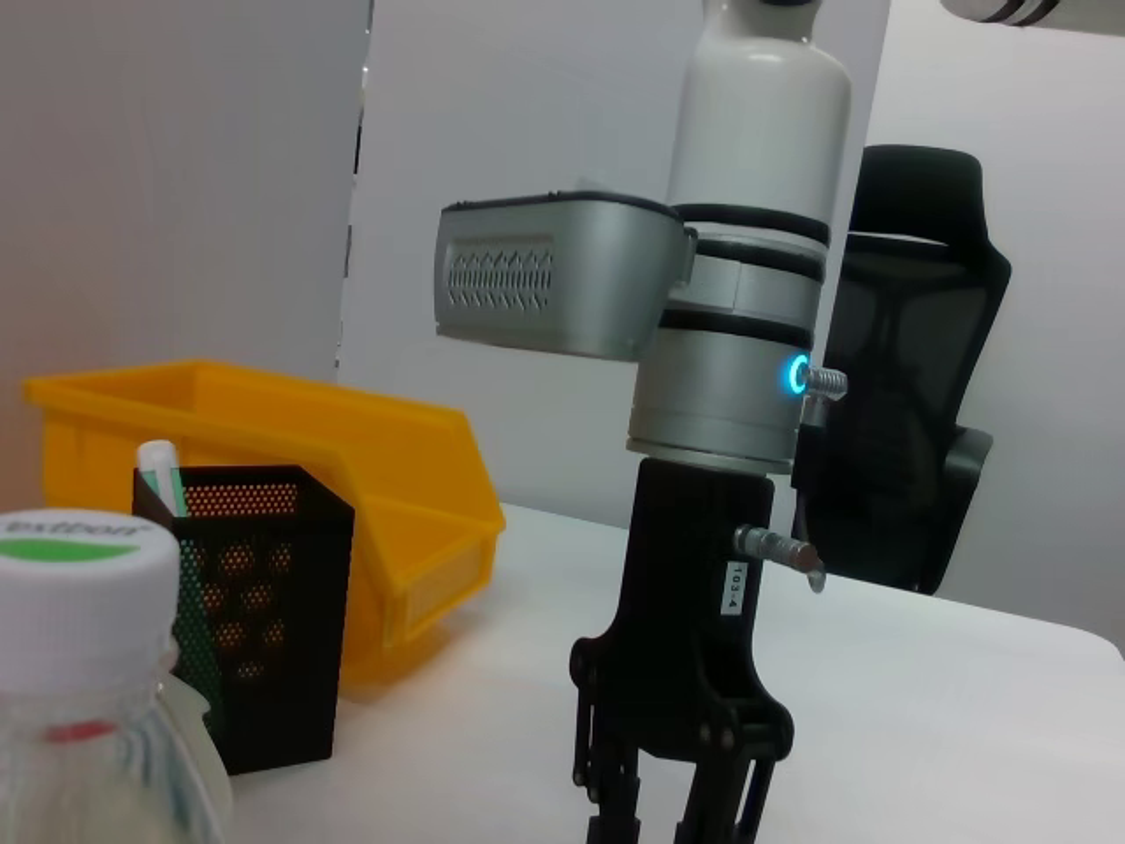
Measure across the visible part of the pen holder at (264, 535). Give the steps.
True size: about 12.8 cm
Edges: (240, 466), (252, 770)
Size in pixels = sqrt((252 - 240)^2 + (770 - 466)^2) = 304 px
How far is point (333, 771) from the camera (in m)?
0.444
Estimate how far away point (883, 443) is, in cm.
219.0
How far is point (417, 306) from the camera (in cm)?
89.2
